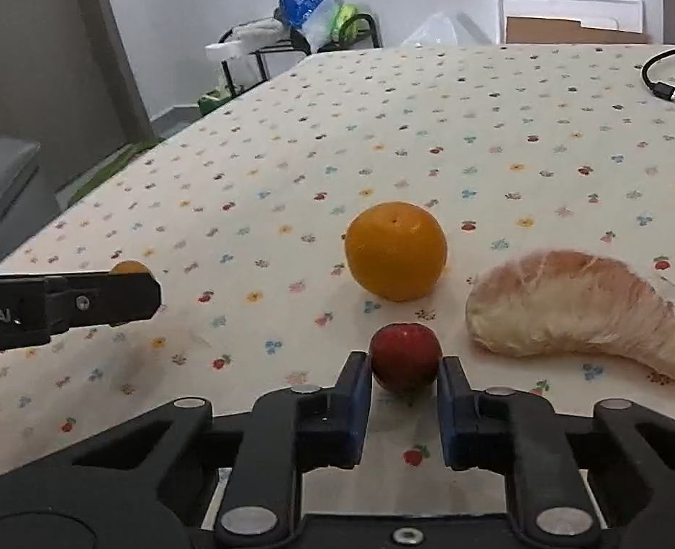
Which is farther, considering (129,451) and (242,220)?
(242,220)

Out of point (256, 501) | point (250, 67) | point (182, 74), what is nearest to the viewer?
point (256, 501)

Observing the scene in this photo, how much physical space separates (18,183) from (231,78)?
1054 mm

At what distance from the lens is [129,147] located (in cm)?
267.7

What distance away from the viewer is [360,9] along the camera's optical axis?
1.787 m

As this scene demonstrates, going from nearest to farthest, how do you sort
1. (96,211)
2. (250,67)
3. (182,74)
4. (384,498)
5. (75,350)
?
1. (384,498)
2. (75,350)
3. (96,211)
4. (250,67)
5. (182,74)

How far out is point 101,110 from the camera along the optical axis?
2.547 metres

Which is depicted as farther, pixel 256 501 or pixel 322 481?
pixel 322 481

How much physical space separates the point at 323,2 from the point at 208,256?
173.4 centimetres

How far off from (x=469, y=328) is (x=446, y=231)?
0.070m

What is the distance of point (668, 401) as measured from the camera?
0.142 metres

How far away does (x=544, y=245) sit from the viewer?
0.711 ft

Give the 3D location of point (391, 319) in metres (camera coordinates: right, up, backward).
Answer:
(0.020, -0.018, -0.207)

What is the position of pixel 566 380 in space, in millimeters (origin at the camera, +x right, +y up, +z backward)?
(73, -36, -162)

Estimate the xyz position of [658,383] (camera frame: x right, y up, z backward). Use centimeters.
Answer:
(10.1, -3.7, -14.8)

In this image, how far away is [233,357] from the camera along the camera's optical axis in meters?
0.212

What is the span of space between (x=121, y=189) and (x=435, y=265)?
0.888 feet

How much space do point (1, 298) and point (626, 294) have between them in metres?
0.191

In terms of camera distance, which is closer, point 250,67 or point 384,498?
point 384,498

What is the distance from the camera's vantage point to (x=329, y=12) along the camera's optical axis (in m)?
1.734

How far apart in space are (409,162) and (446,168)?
0.025m

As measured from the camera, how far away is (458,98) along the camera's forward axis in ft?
1.191

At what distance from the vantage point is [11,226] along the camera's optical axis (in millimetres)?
1361
